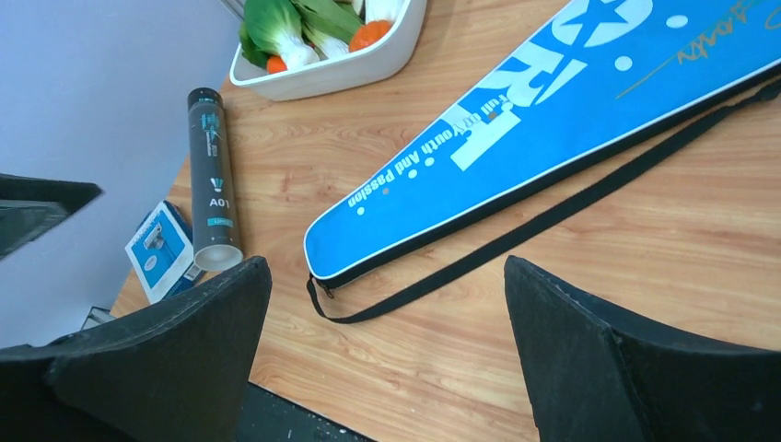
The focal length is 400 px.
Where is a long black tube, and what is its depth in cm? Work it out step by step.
Pixel: (213, 174)
Edge pixels: (191, 181), (232, 178)
Span in the image = √((232 - 191)² + (181 - 178)²) = 41 px
True span ≈ 6.3 cm
Depth = focal length × true span / span in the image = 400 × 6.3 / 41 = 61.5 cm
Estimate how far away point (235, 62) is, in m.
0.708
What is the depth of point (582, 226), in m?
0.389
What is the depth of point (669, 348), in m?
0.062
